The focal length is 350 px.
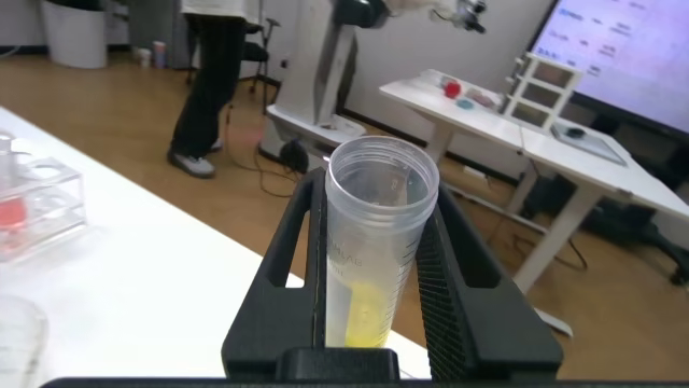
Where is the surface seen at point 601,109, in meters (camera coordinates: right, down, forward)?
(1.695, -0.577, 2.259)

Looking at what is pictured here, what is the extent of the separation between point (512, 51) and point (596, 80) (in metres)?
0.61

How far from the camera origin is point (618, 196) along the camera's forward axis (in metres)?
1.25

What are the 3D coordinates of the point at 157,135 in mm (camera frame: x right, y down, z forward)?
(-1087, -369, 2052)

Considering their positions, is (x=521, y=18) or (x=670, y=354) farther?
(x=521, y=18)

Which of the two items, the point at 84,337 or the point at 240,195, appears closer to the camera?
the point at 84,337

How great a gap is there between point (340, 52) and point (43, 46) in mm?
2274

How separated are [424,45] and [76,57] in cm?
260.7

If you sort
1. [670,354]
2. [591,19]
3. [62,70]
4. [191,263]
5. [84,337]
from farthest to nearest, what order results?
[62,70], [591,19], [670,354], [191,263], [84,337]

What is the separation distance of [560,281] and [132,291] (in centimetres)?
214.5

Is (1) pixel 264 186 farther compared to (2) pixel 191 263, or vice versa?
(1) pixel 264 186

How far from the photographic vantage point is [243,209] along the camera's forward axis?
5.521ft

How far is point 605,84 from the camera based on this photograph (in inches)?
86.74

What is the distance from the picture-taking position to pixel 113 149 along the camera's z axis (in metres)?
1.81

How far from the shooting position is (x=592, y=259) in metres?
2.24

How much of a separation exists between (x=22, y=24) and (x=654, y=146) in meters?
4.42

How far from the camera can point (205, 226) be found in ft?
1.51

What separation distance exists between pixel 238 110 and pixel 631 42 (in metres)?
2.62

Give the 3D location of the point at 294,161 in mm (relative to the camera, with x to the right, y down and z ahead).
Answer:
(-281, -217, 2080)

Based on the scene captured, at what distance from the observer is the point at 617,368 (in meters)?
1.48

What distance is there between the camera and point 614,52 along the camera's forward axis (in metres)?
2.13

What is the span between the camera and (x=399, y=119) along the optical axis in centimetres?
318.1

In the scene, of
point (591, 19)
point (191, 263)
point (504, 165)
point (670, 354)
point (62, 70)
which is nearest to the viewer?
point (191, 263)
